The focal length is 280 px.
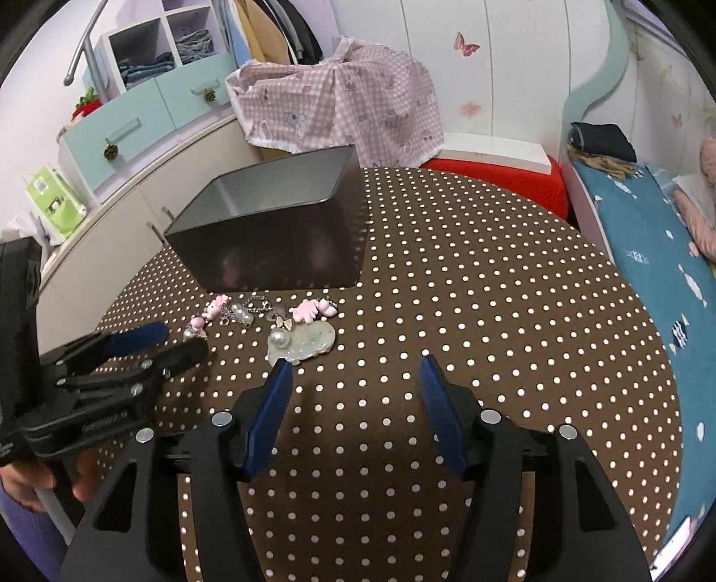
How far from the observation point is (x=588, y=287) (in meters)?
0.14

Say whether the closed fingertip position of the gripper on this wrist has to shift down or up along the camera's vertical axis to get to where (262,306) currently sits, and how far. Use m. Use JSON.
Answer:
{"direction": "up", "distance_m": 0.030}

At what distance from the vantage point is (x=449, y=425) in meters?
0.08

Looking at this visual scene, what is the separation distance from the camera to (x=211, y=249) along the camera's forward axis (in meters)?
0.18

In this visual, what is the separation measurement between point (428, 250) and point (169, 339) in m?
0.22

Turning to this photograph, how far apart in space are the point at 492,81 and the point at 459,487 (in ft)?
4.98

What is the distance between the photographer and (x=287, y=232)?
0.522ft

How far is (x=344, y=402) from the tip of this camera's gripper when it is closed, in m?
0.02

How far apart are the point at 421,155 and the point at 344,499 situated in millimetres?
1214

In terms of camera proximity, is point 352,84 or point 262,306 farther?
point 352,84

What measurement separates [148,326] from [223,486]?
7.53 inches

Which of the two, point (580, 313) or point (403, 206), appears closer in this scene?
point (580, 313)

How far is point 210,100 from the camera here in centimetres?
75.0

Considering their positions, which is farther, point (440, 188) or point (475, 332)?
point (440, 188)

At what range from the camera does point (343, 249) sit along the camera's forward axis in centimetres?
16.7

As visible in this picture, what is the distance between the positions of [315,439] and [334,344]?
58 millimetres

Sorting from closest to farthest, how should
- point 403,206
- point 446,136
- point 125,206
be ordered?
point 403,206 < point 125,206 < point 446,136

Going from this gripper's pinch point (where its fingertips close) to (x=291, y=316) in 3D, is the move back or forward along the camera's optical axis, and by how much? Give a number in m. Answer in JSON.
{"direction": "forward", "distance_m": 0.056}

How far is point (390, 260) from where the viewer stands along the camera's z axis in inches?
7.85

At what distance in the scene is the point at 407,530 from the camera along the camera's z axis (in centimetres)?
8.9

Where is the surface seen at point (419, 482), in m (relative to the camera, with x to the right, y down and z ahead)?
(0.031, 0.084, 0.103)

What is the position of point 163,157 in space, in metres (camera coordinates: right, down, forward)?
(-0.591, -0.439, 0.632)

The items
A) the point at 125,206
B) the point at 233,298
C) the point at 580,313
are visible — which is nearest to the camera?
the point at 580,313

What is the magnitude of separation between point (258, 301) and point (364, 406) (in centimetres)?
11.4

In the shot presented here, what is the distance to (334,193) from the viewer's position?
143 mm

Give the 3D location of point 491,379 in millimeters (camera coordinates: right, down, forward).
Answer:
(73, 43, 127)

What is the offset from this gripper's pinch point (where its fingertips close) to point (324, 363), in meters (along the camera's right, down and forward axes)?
(-0.018, 0.001, 0.027)
